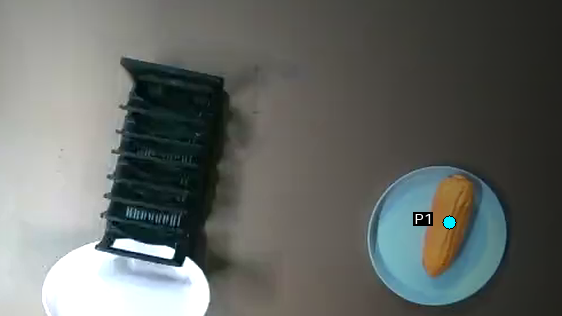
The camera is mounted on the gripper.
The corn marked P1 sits 55 cm from the camera.
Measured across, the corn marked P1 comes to 5 cm.
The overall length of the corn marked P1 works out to 13 cm.
